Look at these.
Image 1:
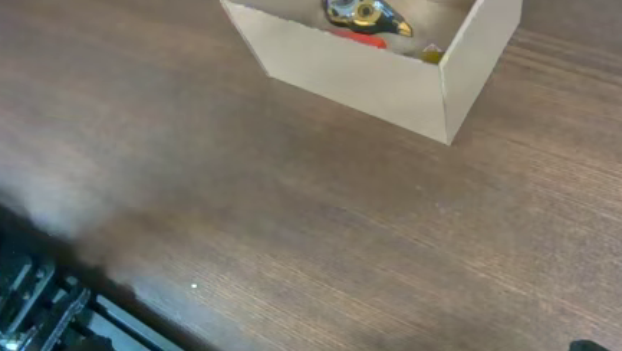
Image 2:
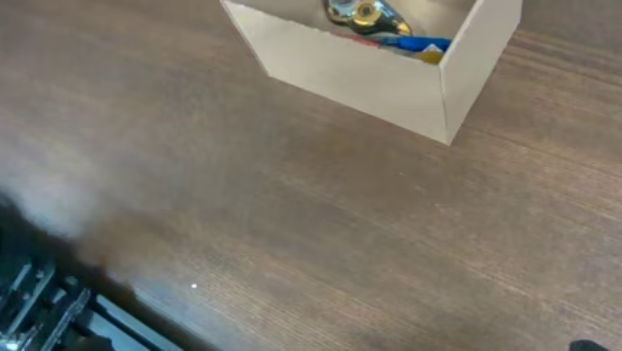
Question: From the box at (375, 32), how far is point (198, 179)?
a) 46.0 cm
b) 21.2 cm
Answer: b) 21.2 cm

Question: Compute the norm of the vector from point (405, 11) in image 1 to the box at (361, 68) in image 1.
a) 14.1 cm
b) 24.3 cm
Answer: a) 14.1 cm

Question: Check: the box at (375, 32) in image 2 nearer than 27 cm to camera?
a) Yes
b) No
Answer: b) No

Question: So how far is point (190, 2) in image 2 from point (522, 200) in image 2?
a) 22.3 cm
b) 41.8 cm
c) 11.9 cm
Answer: b) 41.8 cm

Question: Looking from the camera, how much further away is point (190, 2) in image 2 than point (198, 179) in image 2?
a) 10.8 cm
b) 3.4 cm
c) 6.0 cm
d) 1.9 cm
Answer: a) 10.8 cm

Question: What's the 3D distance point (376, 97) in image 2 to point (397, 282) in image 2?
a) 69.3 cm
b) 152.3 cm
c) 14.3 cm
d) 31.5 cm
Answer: c) 14.3 cm

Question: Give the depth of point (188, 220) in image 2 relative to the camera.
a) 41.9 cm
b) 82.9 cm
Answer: a) 41.9 cm

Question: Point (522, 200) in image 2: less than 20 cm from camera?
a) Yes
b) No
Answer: b) No

